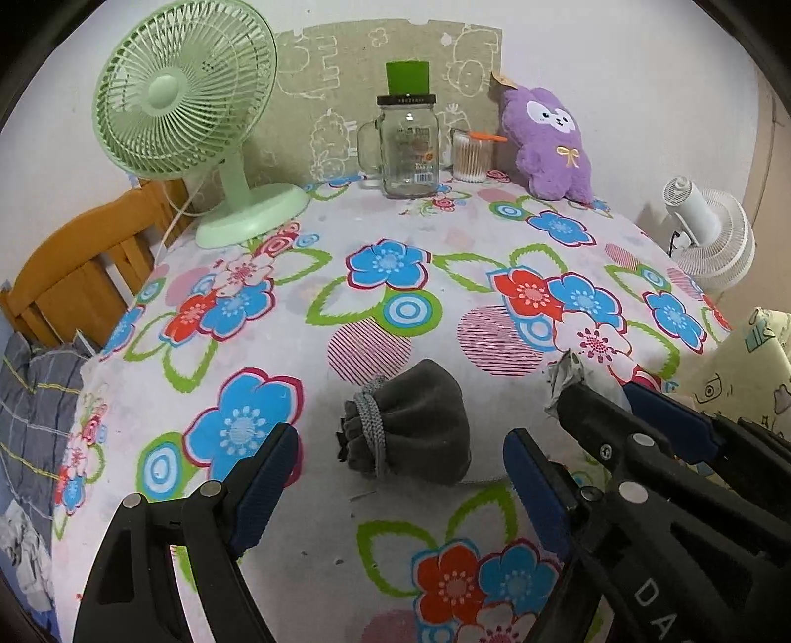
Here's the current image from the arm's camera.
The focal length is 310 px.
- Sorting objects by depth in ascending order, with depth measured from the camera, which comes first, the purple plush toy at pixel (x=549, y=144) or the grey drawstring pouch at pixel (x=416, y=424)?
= the grey drawstring pouch
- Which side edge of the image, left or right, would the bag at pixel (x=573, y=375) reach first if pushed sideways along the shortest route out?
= right
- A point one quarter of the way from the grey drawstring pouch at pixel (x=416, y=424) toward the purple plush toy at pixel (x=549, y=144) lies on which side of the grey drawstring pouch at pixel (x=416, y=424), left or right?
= right
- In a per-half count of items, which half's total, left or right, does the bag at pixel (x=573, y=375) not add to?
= left
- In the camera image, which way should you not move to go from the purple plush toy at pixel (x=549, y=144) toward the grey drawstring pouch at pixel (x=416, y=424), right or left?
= right
